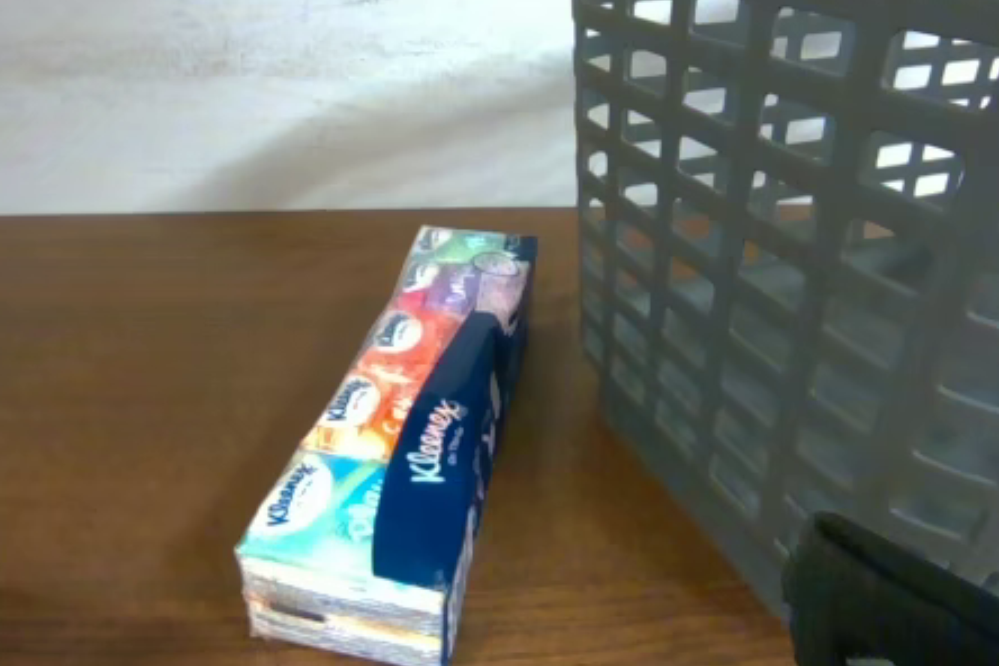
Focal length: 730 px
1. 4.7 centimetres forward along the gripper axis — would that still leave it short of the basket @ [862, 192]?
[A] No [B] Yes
B
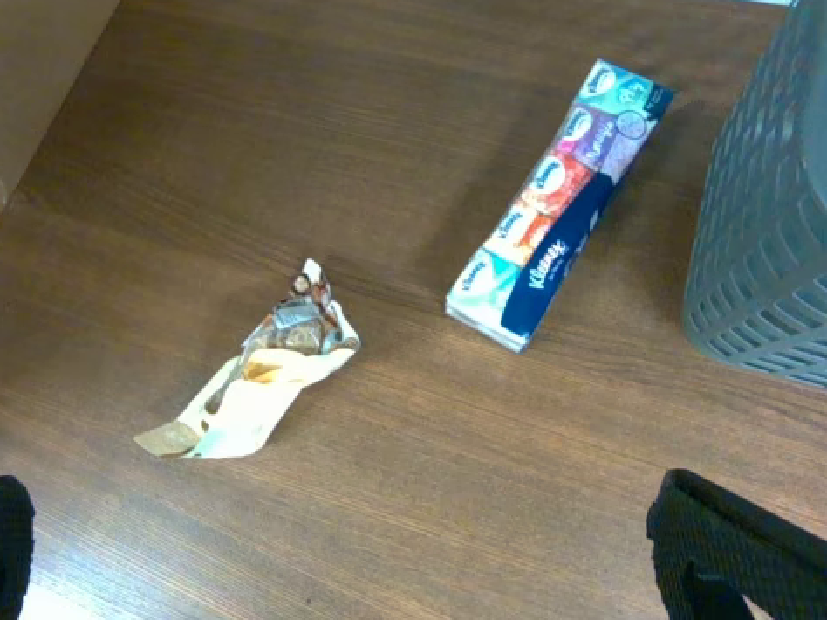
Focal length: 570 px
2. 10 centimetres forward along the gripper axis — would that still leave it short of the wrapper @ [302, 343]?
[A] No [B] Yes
B
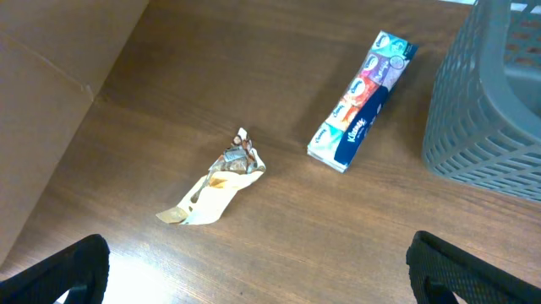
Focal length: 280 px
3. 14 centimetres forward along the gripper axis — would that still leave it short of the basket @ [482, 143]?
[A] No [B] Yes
B
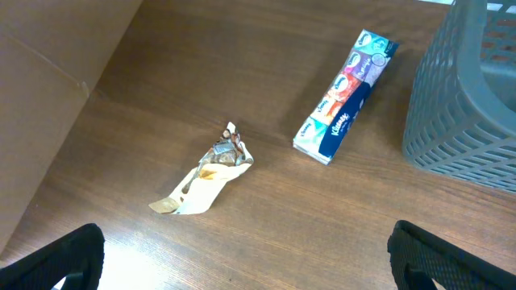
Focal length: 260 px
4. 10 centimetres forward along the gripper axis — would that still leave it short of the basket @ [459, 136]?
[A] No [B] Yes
B
